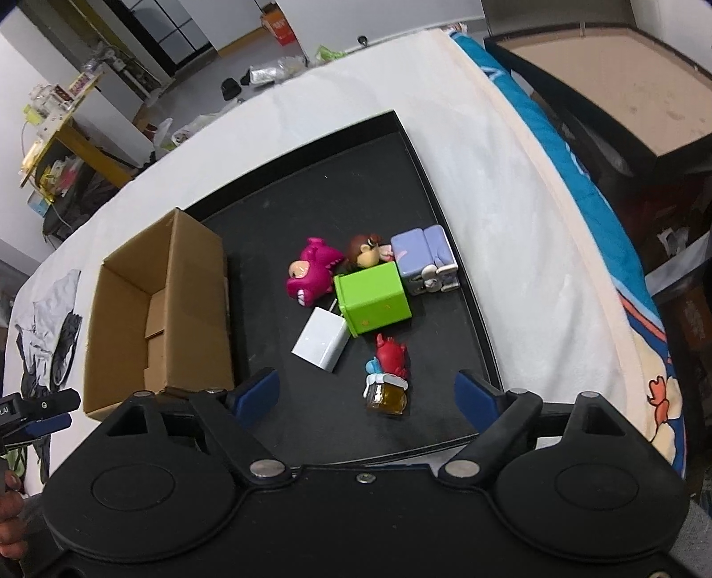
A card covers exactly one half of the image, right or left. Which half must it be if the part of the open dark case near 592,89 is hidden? Right.
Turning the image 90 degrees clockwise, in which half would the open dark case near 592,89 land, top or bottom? Bottom.
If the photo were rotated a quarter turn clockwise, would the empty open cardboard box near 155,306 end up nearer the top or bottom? Top.
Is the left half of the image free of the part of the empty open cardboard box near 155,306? No.
